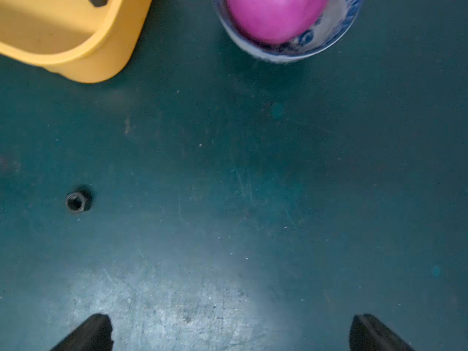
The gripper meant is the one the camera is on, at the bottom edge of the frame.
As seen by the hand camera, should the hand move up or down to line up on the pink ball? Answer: Nudge it up.
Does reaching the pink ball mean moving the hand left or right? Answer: Easy: right.
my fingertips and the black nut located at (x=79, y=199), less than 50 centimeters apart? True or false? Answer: True.
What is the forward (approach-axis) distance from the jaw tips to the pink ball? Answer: 15 centimeters.
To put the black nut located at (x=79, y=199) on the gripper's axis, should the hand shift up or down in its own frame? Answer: You'd move down.
